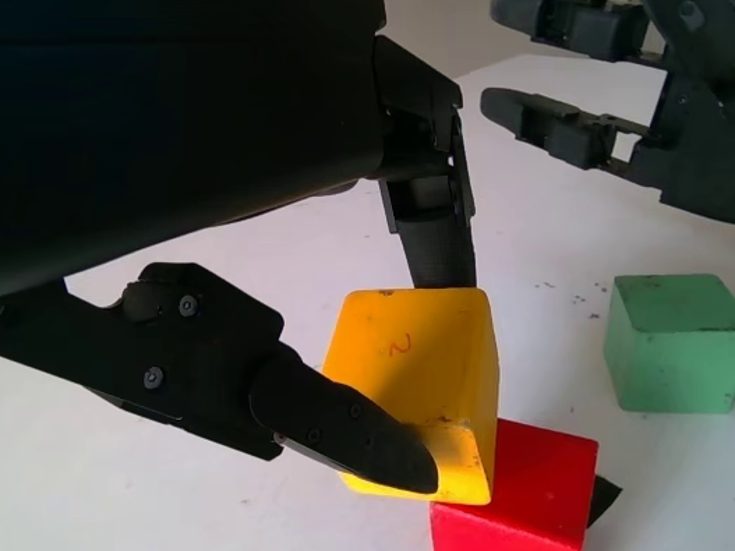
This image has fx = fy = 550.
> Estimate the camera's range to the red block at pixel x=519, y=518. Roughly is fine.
7 inches
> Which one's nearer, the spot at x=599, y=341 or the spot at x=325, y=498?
the spot at x=325, y=498
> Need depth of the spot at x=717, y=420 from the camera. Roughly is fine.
10 inches
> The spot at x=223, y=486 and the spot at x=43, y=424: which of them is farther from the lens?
the spot at x=43, y=424
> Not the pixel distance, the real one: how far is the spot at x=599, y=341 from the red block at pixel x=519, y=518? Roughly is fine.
6 inches
